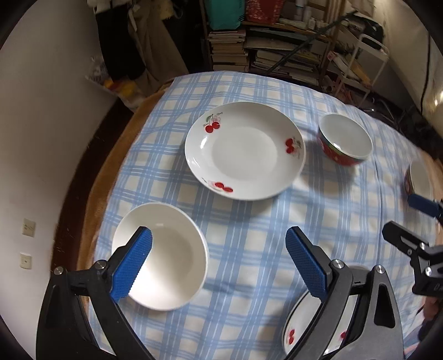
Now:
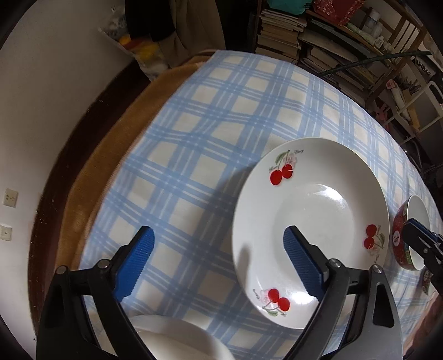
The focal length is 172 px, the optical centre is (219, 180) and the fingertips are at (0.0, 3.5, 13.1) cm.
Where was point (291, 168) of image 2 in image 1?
[218, 123]
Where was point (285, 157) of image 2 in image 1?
[211, 118]
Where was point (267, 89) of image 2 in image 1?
[205, 91]
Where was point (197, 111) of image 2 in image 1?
[167, 114]
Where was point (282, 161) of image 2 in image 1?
[210, 120]
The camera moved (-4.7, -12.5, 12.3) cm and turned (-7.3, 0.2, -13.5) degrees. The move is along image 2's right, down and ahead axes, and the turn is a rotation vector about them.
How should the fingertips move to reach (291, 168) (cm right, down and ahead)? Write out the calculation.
Same point in image 1: (218, 123)
Lens distortion: small
Corrected for the turn = (218, 123) rotated by (7.3, -0.2, 13.5) degrees = (234, 99)
Disparity in y = 99 − 168 = -69 px
Pixels from centre = 99 − 180 = -81 px
Depth = (focal length × move down − pixels from centre × move ahead) / disparity = (172 × (-12.5) − (-81) × 12.3) / (-69) = (-2150 − (-996.3)) / (-69) = -1153.7 / (-69) = 16.7 cm
Right of the camera ≈ 7.5 cm
Down from the camera ≈ -1.2 cm
From the fingertips = (right, down, depth) − fingertips = (7.5, -1.2, 16.7) − (0.0, 3.5, 13.1) = (7.5, -4.7, 3.6) cm
Is that point where the fingertips would close? no
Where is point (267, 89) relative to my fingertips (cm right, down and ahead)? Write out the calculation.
Same point in image 1: (205, 91)
Lens distortion: too large to triangulate
Depth ≈ 20.5 cm
Right of the camera ≈ 6.6 cm
Down from the camera ≈ -12.4 cm
From the fingertips = (right, down, depth) − fingertips = (6.6, -12.4, 20.5) − (0.0, 3.5, 13.1) = (6.6, -15.9, 7.4) cm
Is that point where the fingertips would close? no
